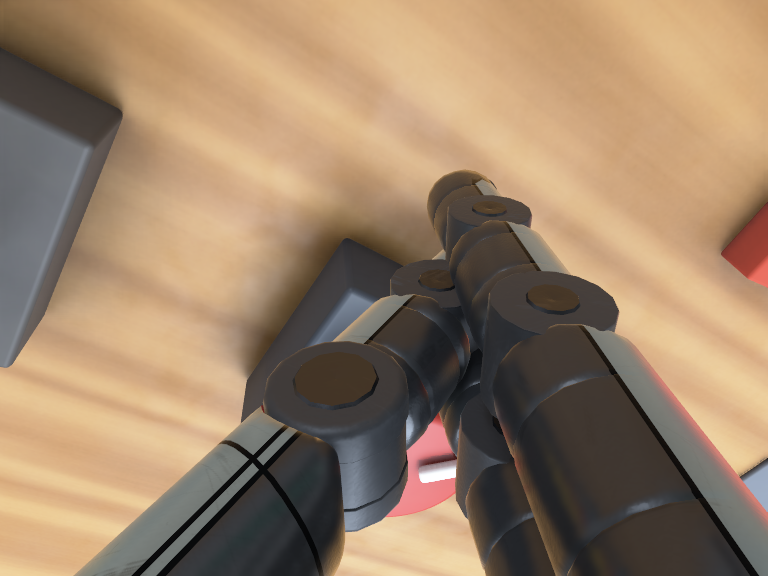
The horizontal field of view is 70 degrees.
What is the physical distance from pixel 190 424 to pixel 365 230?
0.165 m

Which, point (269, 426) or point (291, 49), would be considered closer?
point (269, 426)

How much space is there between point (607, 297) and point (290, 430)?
0.047 m

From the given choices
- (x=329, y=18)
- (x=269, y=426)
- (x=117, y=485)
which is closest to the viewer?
(x=269, y=426)

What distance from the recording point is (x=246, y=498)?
0.198 ft

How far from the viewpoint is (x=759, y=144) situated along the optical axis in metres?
0.259

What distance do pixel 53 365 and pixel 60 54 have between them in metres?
0.164

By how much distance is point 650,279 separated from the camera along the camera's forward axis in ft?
0.982

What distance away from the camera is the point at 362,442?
0.071 m

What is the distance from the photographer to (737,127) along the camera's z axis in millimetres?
252

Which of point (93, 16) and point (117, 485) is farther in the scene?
point (117, 485)

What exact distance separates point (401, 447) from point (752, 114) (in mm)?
258

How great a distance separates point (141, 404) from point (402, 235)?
18.1cm

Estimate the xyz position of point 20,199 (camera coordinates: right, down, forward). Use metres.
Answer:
(-0.130, -0.032, 0.197)

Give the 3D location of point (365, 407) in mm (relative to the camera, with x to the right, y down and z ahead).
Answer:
(-2, 16, 73)

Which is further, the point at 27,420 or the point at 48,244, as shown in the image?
the point at 27,420

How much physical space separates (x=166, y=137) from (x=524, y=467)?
215 mm

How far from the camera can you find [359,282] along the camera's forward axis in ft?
0.772

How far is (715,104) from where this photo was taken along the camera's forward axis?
245 millimetres

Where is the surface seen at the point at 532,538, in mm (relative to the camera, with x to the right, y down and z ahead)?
(19, 32, 71)

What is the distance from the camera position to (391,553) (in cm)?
43.4

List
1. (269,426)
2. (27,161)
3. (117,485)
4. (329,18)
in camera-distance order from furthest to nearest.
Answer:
1. (117,485)
2. (329,18)
3. (27,161)
4. (269,426)

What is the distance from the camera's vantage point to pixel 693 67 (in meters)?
0.234
